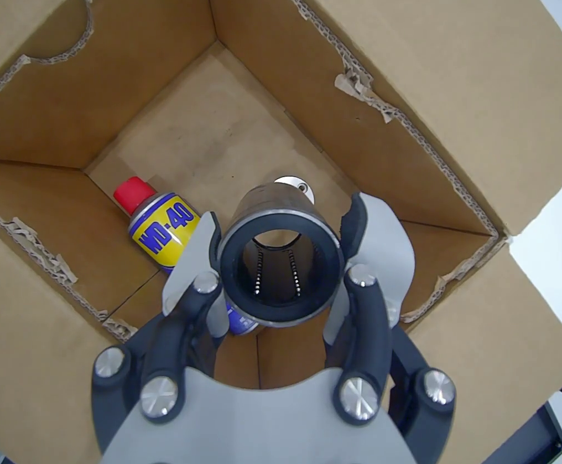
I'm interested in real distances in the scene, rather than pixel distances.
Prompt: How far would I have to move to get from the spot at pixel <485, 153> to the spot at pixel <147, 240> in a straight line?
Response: roughly 0.279 metres

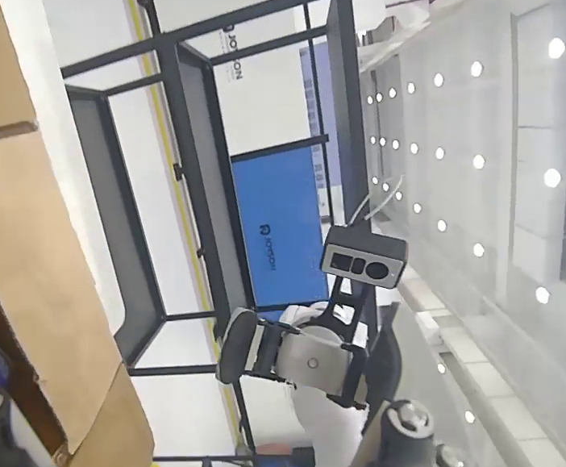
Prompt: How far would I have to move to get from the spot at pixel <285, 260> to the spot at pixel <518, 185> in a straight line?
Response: roughly 3.540 metres

